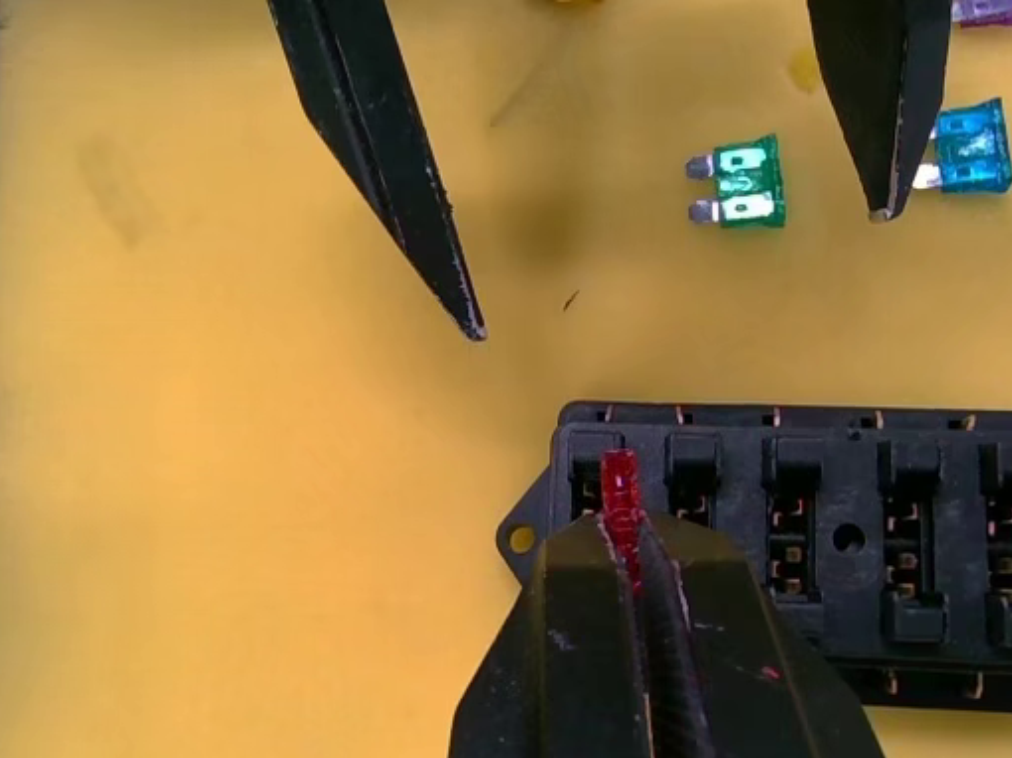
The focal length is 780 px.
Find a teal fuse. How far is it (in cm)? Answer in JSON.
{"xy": [969, 159], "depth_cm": 15.0}
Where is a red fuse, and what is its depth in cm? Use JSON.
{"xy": [622, 491], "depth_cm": 10.5}
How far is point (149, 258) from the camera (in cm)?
16.4
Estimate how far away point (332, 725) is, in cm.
14.3
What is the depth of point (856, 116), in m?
0.123
